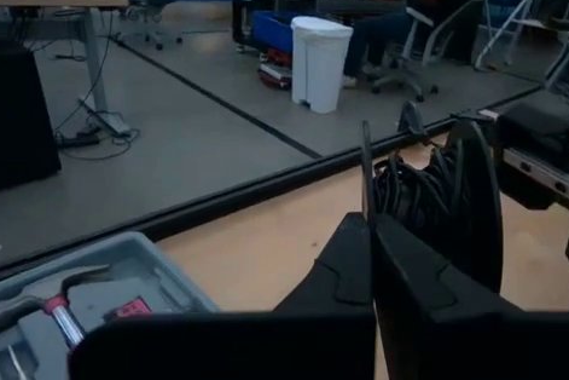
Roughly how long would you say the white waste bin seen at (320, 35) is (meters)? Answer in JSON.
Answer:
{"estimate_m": 0.61}
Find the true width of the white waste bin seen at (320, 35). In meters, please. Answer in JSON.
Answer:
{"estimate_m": 0.39}
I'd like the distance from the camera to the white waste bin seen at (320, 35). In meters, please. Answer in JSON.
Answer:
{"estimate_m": 2.70}
